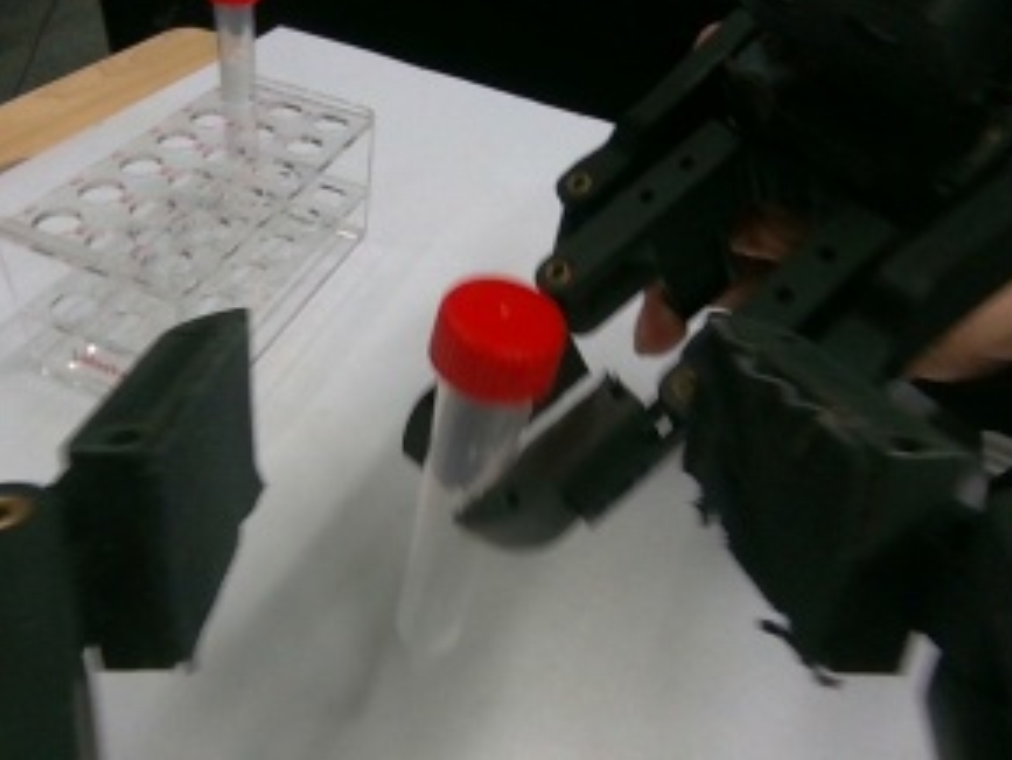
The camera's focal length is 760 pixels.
Depth of the red cap @ 498,344 from the viewer in millimetres? -> approximately 117 mm
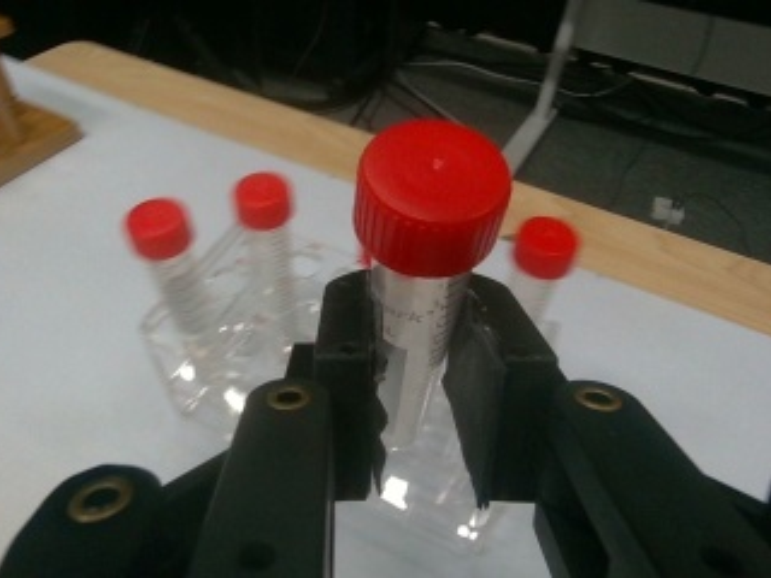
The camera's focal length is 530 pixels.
Depth of the glossy red cap @ 160,234 from the viewer in millimetres? -> approximately 168 mm
